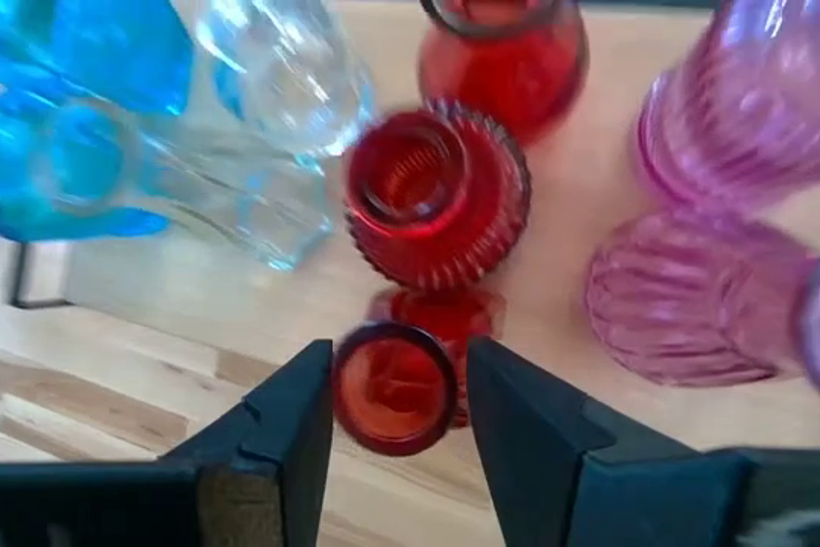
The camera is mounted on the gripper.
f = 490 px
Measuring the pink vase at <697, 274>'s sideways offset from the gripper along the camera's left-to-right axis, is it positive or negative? Positive.
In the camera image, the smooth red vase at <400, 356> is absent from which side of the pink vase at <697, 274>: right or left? Right.
